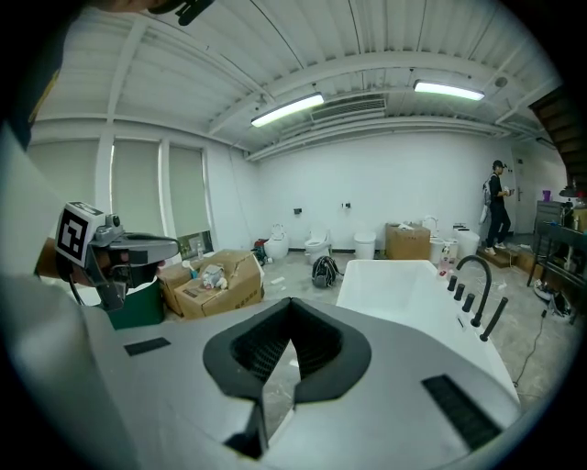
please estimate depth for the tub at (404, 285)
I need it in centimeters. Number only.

101.5

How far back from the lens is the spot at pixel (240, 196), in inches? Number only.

122.6

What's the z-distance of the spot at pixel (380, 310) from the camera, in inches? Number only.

41.0

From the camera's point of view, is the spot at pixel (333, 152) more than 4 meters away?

no

